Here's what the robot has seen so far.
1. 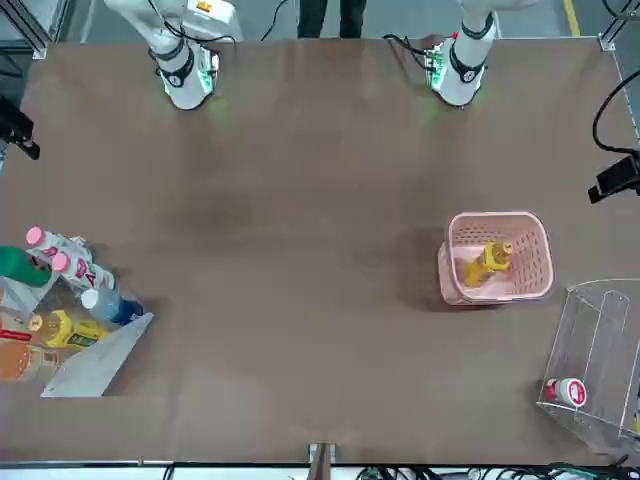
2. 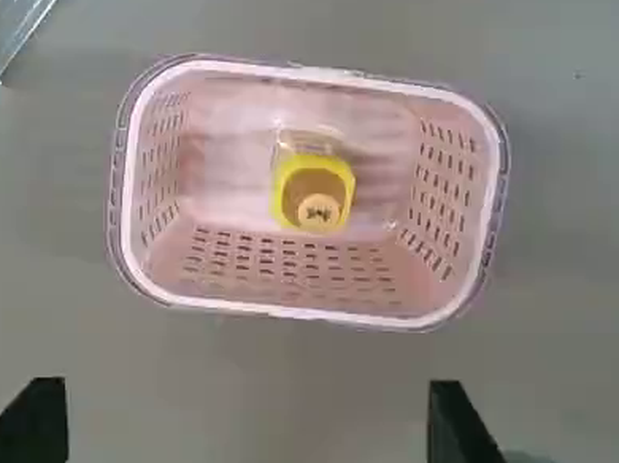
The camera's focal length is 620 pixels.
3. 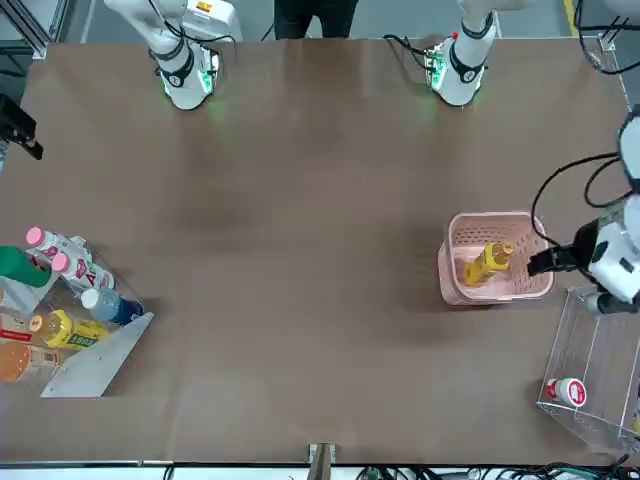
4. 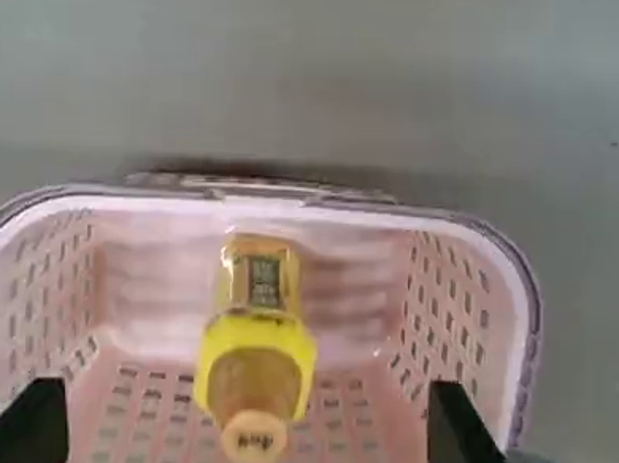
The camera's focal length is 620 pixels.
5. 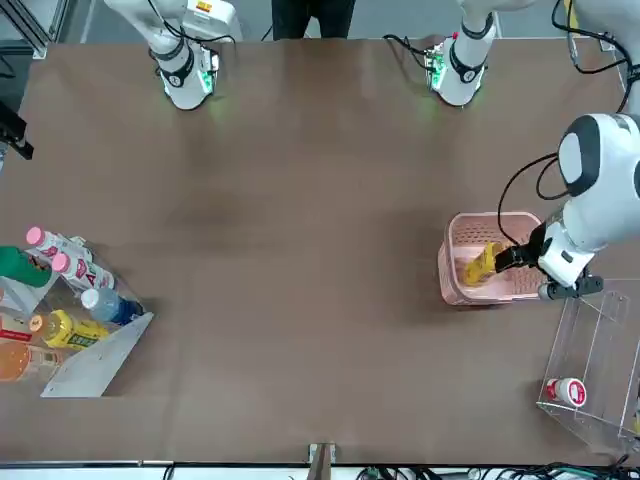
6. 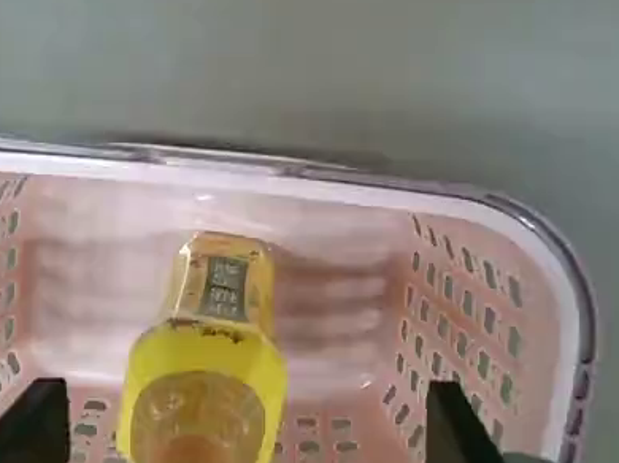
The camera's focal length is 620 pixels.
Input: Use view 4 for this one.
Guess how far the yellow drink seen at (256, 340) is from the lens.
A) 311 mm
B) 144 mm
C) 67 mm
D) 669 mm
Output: A) 311 mm
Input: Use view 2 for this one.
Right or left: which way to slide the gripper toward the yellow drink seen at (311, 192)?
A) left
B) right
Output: B) right
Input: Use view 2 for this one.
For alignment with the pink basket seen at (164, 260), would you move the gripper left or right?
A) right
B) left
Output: B) left
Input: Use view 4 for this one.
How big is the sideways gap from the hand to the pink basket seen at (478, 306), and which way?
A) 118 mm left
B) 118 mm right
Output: B) 118 mm right
